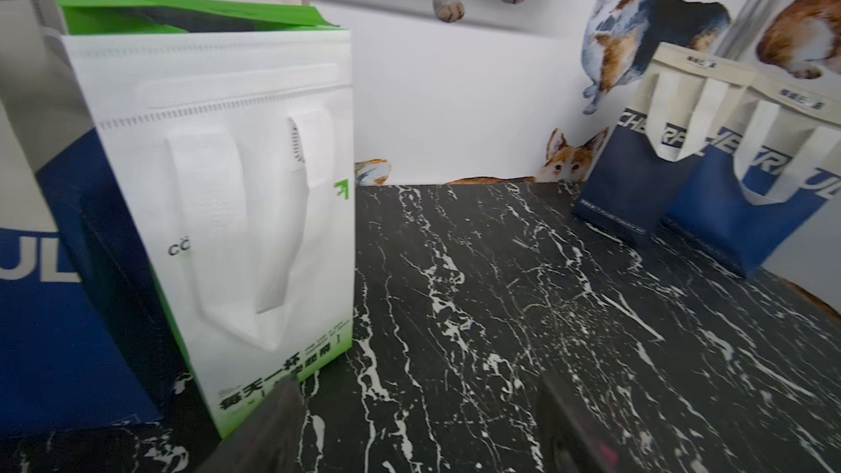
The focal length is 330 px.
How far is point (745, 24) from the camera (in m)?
0.618
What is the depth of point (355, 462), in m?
0.070
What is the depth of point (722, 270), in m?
0.546
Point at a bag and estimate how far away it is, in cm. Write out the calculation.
Location: (235, 202)
Edge pixels: (131, 212), (351, 127)
Apparent size = √((351 - 131)² + (212 - 127)²) = 236 px
True size ≈ 11.6 cm
Distance = focal length · true size / apparent size = 330 · 11.6 / 236 = 16.2 cm
